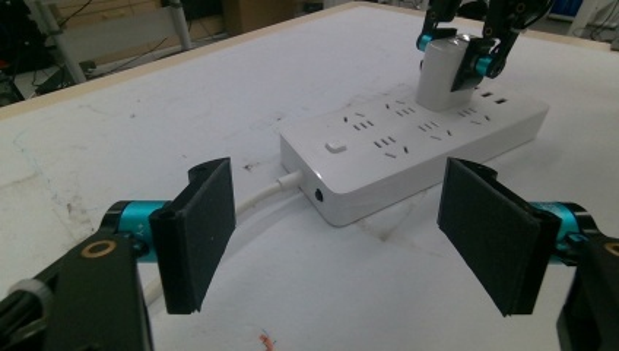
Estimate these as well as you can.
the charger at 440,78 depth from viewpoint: 10 inches
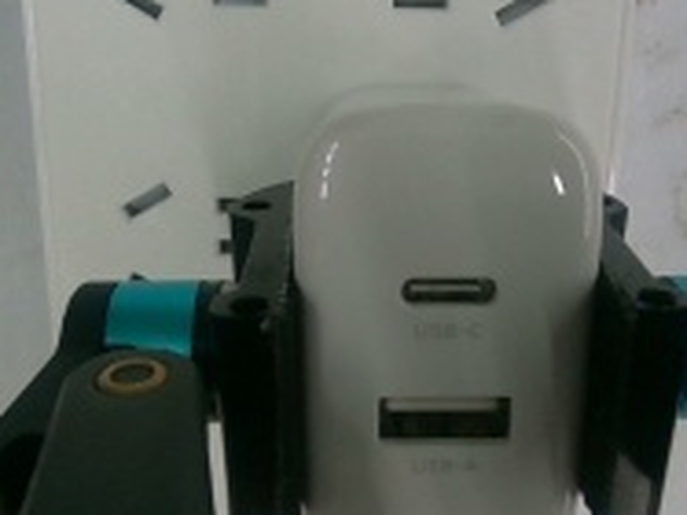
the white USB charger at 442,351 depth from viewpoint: 3 inches
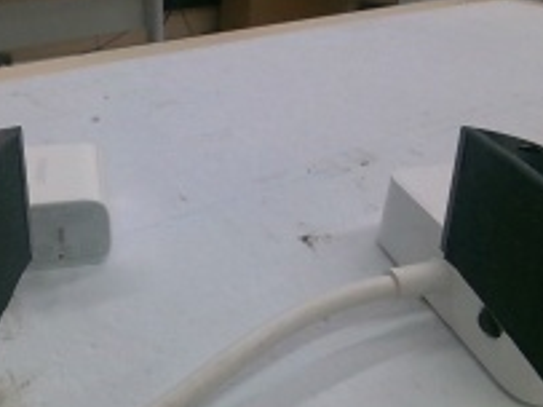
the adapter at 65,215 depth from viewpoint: 8 inches
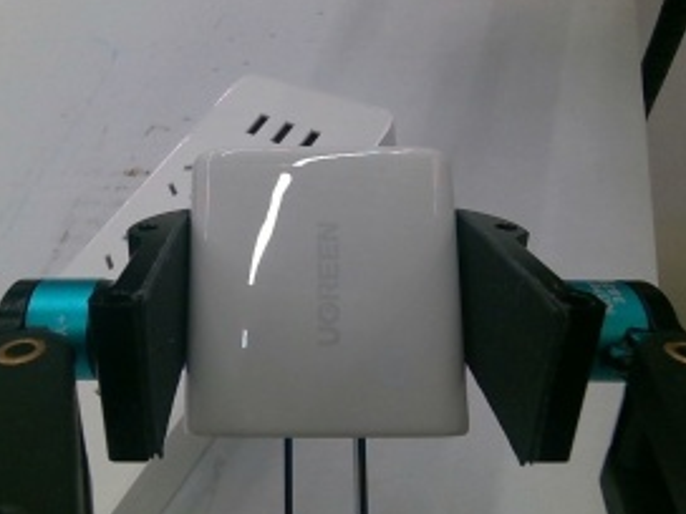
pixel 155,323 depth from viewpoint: 3 inches
